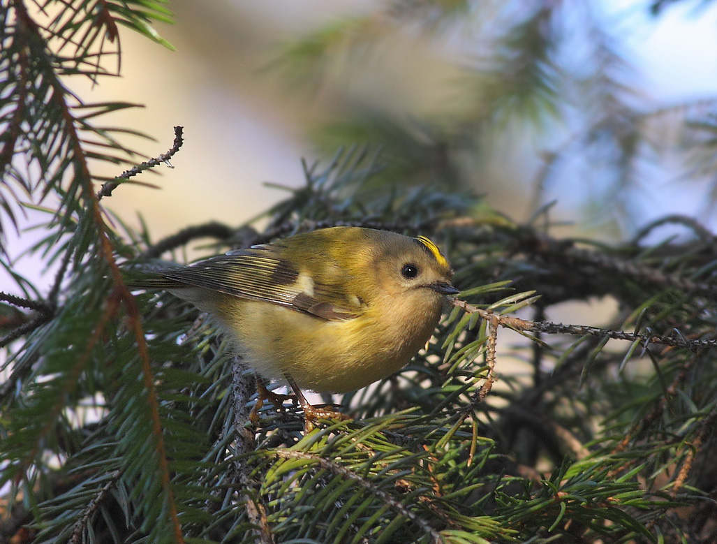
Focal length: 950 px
1. Report the longest visible dimension of the goldcrest bird. I need it in centimeters.
around 9.0 centimeters
